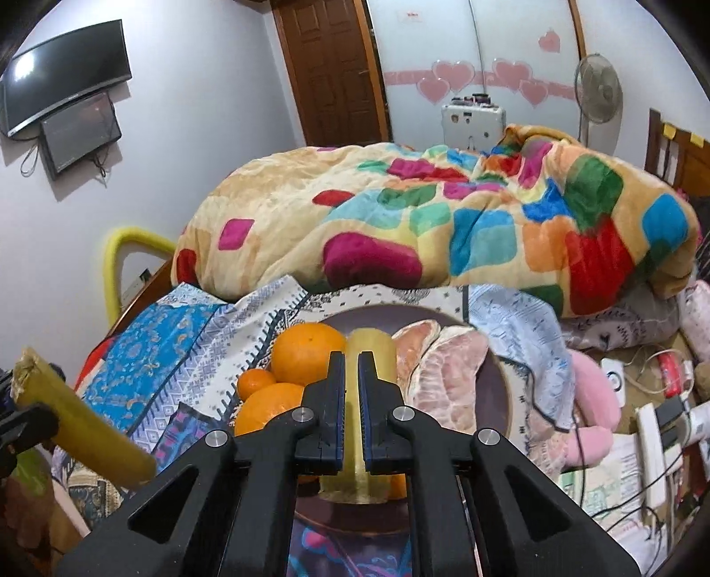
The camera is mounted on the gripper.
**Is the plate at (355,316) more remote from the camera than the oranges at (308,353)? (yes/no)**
Yes

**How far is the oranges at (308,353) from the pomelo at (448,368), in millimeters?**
100 millimeters

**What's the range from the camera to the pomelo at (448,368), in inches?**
7.0 inches

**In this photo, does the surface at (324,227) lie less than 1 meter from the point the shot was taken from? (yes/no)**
Yes

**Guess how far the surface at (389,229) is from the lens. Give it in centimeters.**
45.1 centimeters

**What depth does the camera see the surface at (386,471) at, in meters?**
0.068 meters

